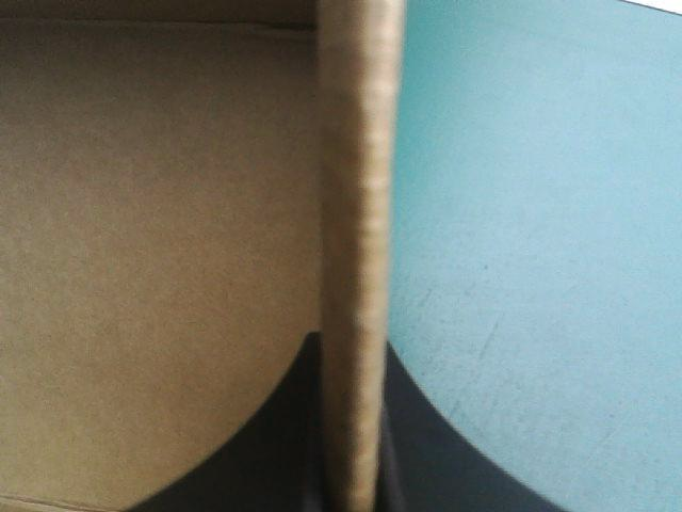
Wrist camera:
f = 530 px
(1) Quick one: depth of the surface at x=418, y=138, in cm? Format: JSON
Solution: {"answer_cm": 39.5}
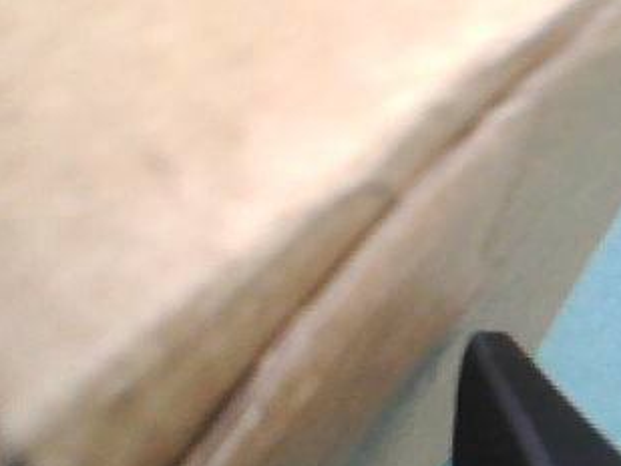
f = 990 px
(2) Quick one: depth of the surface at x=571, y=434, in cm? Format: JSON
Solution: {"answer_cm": 9.6}
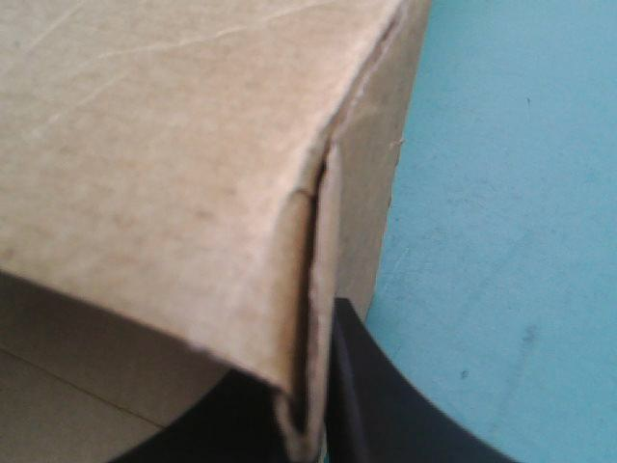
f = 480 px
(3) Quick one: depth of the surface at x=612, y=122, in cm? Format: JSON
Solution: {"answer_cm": 27.9}
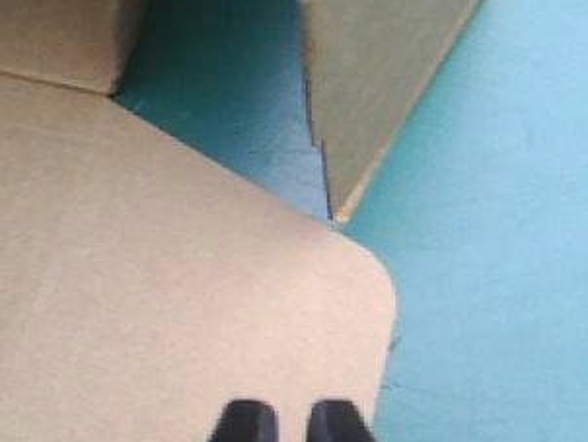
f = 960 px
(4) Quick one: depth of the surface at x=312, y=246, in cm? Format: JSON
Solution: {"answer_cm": 26.7}
